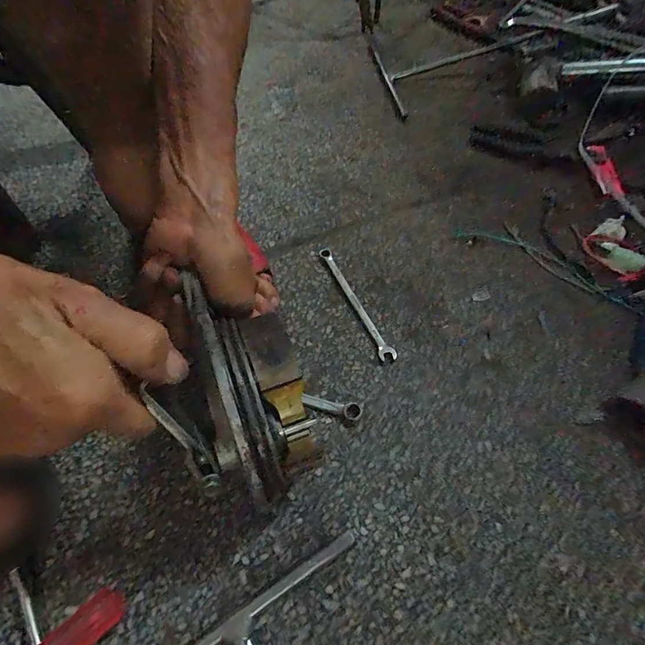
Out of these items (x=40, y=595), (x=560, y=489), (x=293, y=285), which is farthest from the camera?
(x=293, y=285)

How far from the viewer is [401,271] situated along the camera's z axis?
40.9 cm

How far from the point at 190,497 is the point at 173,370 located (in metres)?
0.160

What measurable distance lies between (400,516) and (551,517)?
115 mm

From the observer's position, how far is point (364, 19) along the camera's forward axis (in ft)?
2.128

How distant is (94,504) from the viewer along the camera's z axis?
0.972 feet

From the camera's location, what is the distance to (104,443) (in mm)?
315

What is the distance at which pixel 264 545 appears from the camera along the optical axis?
0.934 feet

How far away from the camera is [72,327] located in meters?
0.158

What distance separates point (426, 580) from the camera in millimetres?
275

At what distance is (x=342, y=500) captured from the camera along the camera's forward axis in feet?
0.974

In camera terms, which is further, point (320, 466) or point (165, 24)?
point (320, 466)

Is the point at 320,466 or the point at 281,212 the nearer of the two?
the point at 320,466

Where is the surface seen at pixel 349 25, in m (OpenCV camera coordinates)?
(0.046, -0.495, 0.658)

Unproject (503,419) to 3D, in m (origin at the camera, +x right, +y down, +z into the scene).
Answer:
(0.154, 0.082, 0.336)

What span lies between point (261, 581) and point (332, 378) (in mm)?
158

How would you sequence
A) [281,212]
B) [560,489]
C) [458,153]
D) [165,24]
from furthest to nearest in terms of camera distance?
[458,153] > [281,212] > [560,489] > [165,24]

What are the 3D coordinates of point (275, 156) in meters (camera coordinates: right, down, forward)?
(-0.059, -0.210, 0.499)

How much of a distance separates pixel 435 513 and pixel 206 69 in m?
0.345

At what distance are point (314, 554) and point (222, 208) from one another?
0.249m

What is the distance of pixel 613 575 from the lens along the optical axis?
0.925ft

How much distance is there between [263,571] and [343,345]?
0.611 ft

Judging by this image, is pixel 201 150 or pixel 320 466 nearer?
pixel 201 150
